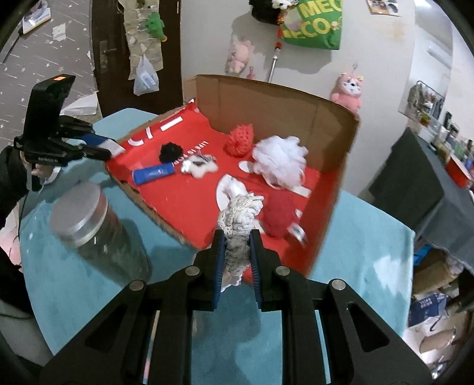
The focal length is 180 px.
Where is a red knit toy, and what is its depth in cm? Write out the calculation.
Position in the image: (237, 146)
Edge pixels: (236, 157), (241, 125)
Apparent size = √((241 − 236)² + (157 − 125)²) = 32 px
True size ≈ 6.0 cm
Depth = focal length × true size ÷ apparent size = 180 × 6.0 ÷ 32 = 33.8 cm
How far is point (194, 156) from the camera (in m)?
0.326
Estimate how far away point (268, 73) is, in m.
1.028
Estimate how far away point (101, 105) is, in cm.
94.8
